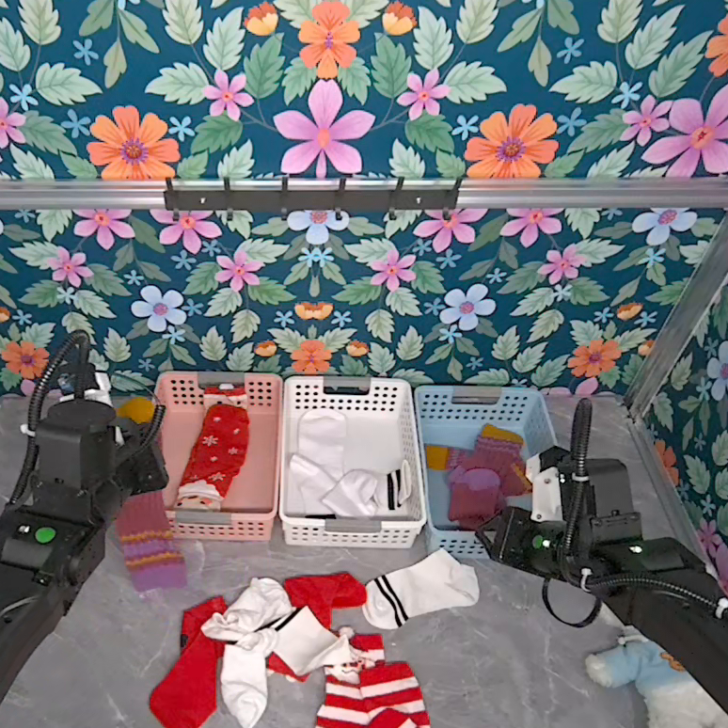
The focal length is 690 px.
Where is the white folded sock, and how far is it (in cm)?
(439, 581), 99.1 cm
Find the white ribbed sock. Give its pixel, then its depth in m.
(261, 625), 0.921 m
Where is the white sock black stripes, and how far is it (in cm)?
(398, 482), 107.7 cm
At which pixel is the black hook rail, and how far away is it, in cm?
(340, 198), 93.2 cm
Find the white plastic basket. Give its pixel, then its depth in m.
(349, 476), 1.103 m
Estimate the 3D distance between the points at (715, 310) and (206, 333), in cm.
80.3
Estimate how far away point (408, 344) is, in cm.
117.2
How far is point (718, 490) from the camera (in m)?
1.060
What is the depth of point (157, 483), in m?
0.703
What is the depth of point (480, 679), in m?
0.911
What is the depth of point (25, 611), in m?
0.503
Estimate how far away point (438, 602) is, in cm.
98.1
